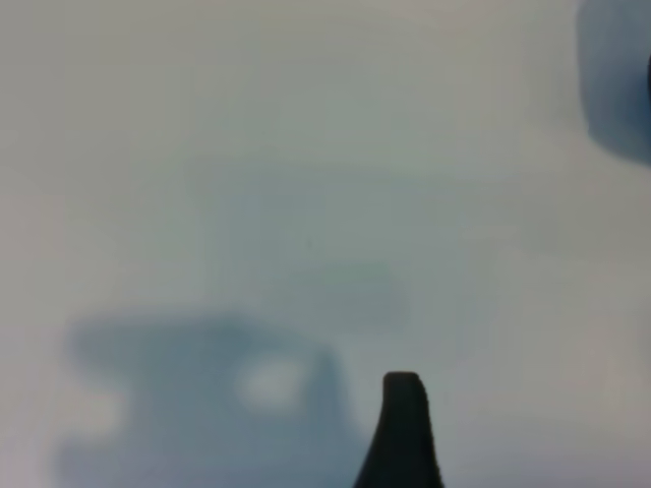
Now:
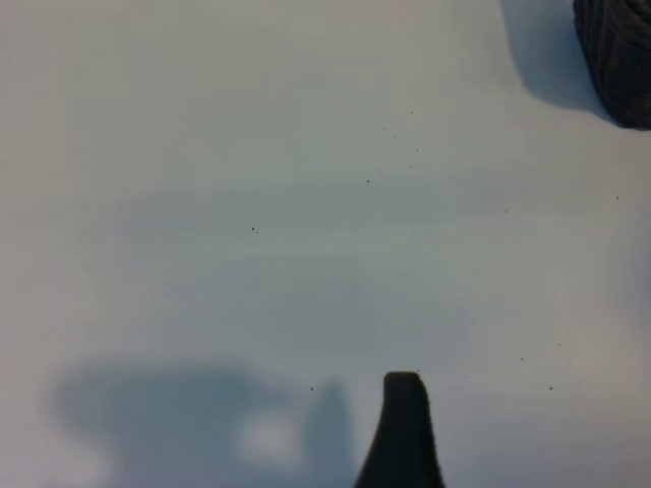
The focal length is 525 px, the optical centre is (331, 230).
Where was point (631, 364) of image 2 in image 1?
[633, 437]
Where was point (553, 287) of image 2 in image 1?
[570, 351]
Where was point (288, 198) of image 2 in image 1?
[332, 227]
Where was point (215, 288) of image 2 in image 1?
[254, 300]
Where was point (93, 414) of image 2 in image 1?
[131, 398]
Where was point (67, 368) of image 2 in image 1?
[114, 353]
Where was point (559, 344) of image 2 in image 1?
[567, 406]
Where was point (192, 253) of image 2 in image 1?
[238, 265]
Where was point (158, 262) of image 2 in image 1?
[206, 269]
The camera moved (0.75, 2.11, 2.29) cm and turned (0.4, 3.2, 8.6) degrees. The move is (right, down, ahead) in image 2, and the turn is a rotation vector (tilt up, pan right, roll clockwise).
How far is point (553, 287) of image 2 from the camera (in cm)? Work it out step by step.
Same point in image 1: (570, 351)
Lens distortion: small
Without the rotation = (570, 351) rotated by (-0.4, -3.2, -8.6) degrees = (551, 318)
Disparity in y = 318 - 287 = 31 px
Pixels from centre = 318 - 230 = 88 px
Depth = (focal length * move down - pixels from centre * move ahead) / disparity = (525 * 2.11 - 88 * 2.29) / 31 = (1107.75 - 201.52) / 31 = 906.23 / 31 = 29.2 cm
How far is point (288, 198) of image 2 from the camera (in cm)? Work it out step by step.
Same point in image 1: (332, 227)
Lens distortion: small
Without the rotation = (332, 227) rotated by (-0.4, -3.2, -8.6) degrees = (303, 233)
Disparity in y = 233 - 198 = 35 px
Pixels from centre = 233 - 230 = 3 px
Depth = (focal length * move down - pixels from centre * move ahead) / disparity = (525 * 2.11 - 3 * 2.29) / 35 = (1107.75 - 6.87) / 35 = 1100.88 / 35 = 31.5 cm
